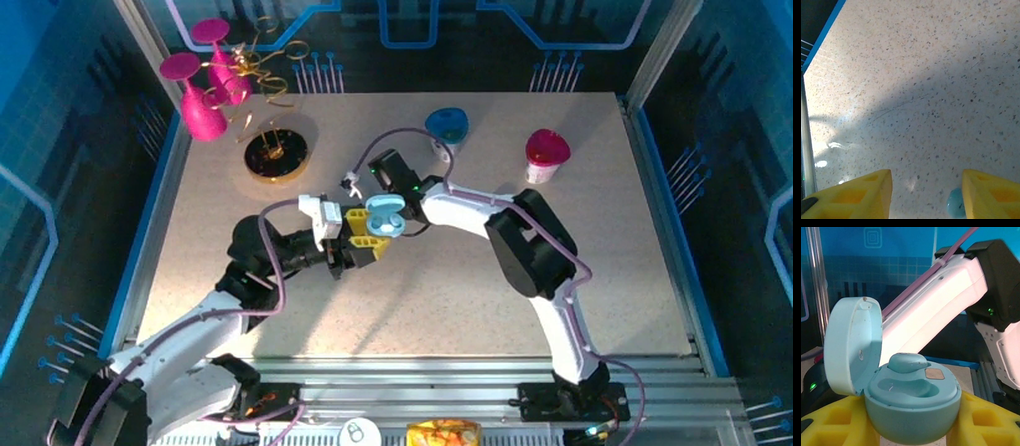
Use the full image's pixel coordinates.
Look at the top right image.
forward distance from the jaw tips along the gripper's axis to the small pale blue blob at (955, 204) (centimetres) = 2.5
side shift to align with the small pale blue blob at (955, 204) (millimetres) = 23 right
